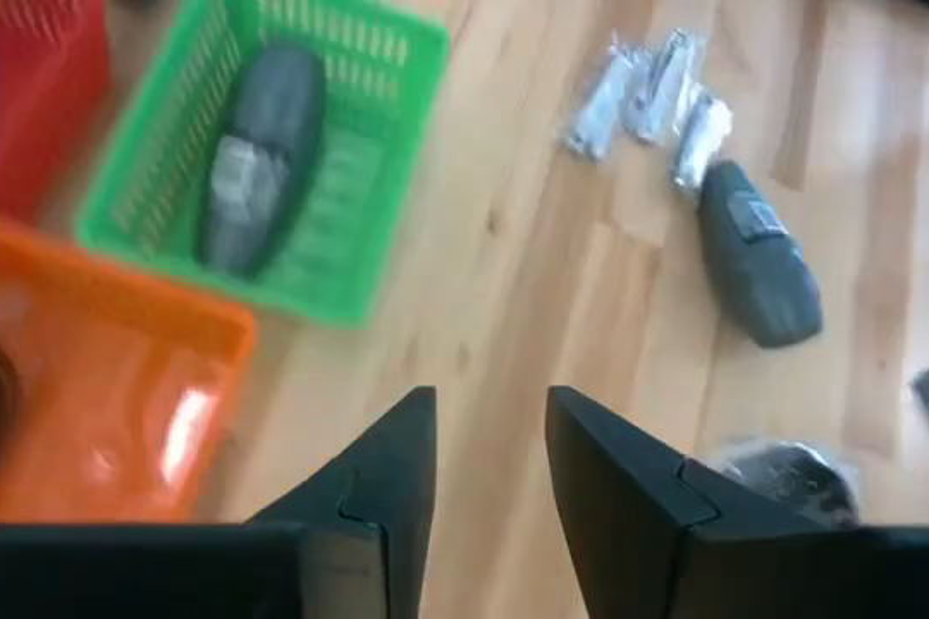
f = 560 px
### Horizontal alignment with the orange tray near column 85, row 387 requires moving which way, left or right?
Left

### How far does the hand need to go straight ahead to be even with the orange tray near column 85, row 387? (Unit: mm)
120 millimeters

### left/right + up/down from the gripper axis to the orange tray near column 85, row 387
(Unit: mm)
170 millimeters to the left, then 57 millimeters down

